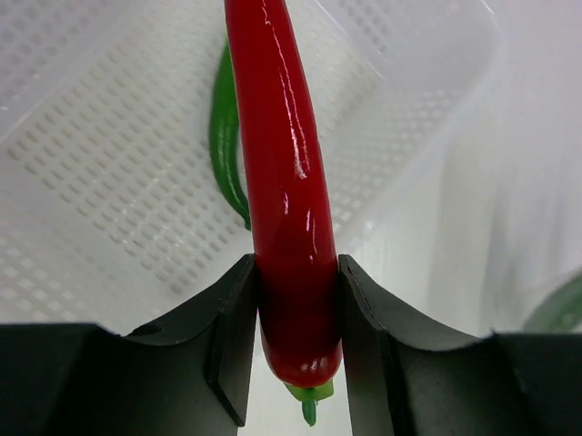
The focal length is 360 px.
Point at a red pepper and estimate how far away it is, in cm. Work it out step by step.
Location: (282, 182)
Opposite edges: (249, 200), (326, 191)
Size in the image = √((326 − 249)² + (200 − 191)²) = 78 px
Physical size ≈ 2.8 cm
Depth = focal length × physical size ÷ size in the image = 360 × 2.8 ÷ 78 = 12.9 cm
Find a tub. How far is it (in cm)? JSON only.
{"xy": [109, 182], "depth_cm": 27.4}
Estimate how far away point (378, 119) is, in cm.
28.7
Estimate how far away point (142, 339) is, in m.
0.07
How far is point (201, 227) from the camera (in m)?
0.29
